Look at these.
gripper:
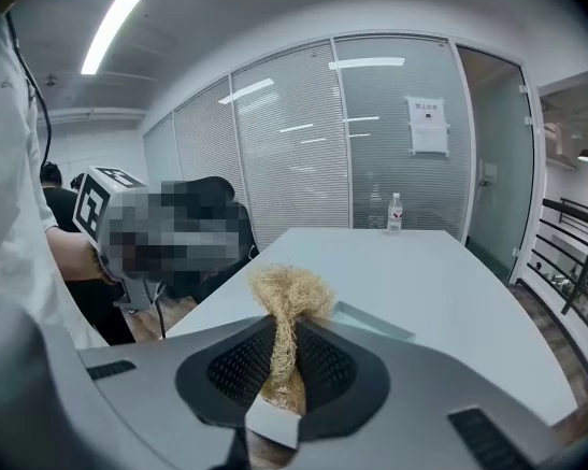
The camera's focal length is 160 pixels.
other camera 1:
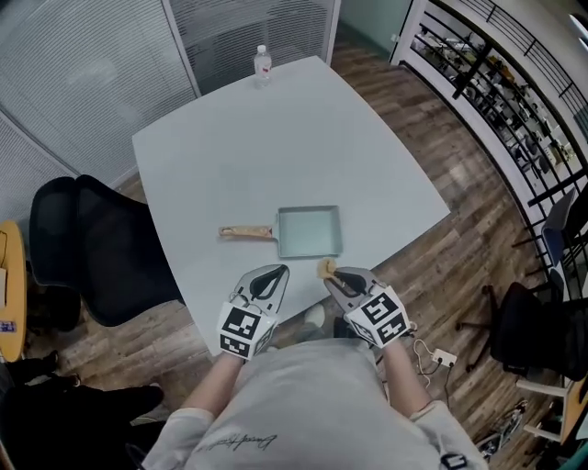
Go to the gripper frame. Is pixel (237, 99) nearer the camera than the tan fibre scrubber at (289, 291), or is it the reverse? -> the tan fibre scrubber at (289, 291)
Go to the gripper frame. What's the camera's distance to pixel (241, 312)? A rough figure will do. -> 362 mm
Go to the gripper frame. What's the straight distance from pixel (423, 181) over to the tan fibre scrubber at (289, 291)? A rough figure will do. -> 1477 mm
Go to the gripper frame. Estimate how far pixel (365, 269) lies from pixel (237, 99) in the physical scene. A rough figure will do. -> 1869 mm
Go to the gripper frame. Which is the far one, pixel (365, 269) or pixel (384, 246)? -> pixel (384, 246)
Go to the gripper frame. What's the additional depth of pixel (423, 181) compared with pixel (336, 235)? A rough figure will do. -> 258 mm
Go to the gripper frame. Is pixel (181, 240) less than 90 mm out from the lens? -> no
